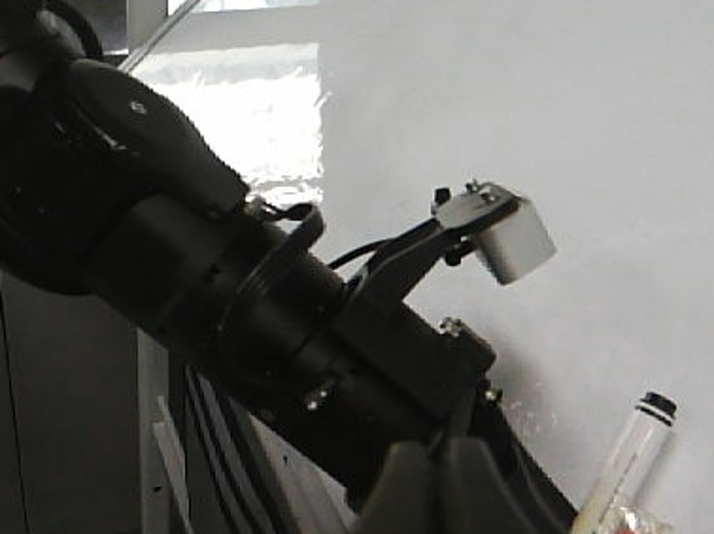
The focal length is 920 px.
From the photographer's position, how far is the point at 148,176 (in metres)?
0.293

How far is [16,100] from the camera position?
29.7 cm

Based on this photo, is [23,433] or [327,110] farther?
[23,433]

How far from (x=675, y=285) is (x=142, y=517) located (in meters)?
1.158

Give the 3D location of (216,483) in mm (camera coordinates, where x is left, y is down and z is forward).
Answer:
(114, 178, 775)

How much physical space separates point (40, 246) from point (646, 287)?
245 mm

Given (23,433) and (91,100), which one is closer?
(91,100)

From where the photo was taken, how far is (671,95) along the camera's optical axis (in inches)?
17.48

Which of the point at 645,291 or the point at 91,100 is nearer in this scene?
the point at 91,100

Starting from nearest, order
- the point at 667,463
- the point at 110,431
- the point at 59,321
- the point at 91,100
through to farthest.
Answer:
the point at 91,100, the point at 667,463, the point at 59,321, the point at 110,431

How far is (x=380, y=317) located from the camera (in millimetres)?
307

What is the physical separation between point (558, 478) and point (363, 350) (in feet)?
0.419

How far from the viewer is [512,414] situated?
1.349 feet

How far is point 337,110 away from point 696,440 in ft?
1.216

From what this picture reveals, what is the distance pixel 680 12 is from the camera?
46.8 centimetres

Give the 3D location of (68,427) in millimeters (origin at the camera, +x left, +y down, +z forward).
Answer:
(387, 217, 1300)

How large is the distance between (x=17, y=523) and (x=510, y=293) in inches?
43.66

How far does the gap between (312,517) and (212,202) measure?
0.210 meters

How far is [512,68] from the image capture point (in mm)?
535

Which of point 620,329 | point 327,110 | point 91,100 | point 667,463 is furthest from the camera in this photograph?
point 327,110

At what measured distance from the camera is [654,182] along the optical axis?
16.68 inches

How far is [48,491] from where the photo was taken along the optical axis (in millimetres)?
1343

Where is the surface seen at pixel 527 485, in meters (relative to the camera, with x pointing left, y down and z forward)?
(-0.058, 0.074, 0.309)
